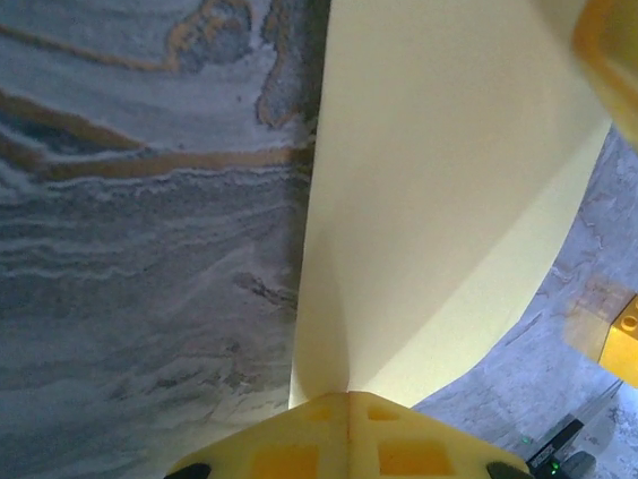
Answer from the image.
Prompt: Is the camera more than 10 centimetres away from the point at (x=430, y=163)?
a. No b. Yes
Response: a

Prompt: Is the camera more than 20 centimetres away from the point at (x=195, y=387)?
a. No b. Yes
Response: a

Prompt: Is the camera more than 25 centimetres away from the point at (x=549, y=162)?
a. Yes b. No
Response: b

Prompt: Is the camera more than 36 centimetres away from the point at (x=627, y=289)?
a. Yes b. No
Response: b

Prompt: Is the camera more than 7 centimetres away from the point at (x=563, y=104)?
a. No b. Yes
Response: b

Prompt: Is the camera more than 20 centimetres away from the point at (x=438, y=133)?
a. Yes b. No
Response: b

